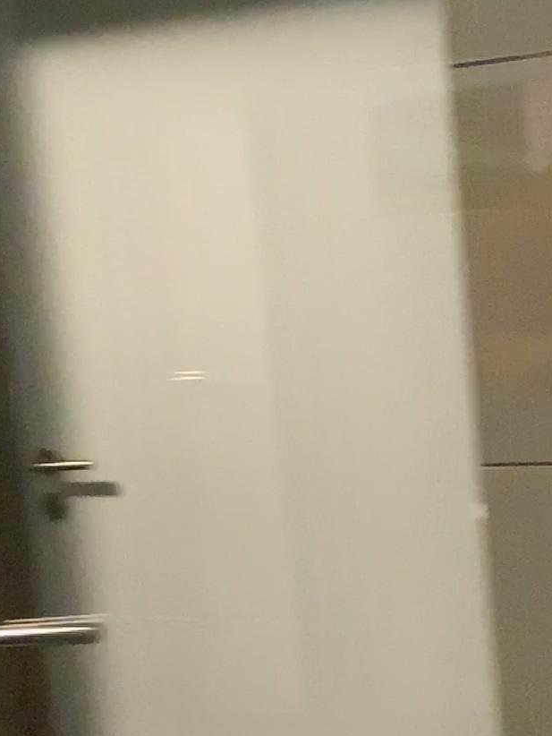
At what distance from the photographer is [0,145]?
2592 mm

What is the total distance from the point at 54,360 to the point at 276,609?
0.60 m

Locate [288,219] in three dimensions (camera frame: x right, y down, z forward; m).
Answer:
(0.02, -0.25, 2.41)

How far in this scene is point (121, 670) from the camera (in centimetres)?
265

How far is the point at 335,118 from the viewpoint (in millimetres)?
2359

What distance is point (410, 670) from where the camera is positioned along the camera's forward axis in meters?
2.44

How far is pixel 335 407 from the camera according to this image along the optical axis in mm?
2428

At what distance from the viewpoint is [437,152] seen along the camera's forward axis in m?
2.31

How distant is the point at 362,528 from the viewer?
244 cm

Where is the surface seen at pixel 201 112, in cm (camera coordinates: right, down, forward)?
(-13, -43, 245)

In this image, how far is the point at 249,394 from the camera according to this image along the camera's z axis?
2.48 meters

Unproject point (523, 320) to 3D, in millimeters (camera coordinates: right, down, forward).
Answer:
(316, -60, 1817)

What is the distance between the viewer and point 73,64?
8.27 ft
